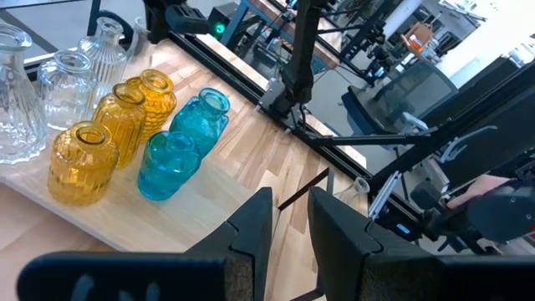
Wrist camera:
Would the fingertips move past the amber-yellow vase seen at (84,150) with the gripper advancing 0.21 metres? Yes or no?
yes

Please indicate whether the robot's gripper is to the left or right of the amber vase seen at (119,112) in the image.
right

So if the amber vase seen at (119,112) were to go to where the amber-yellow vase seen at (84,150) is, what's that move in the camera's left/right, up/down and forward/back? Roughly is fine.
left: 0.01 metres, down: 0.04 metres, back: 0.05 metres

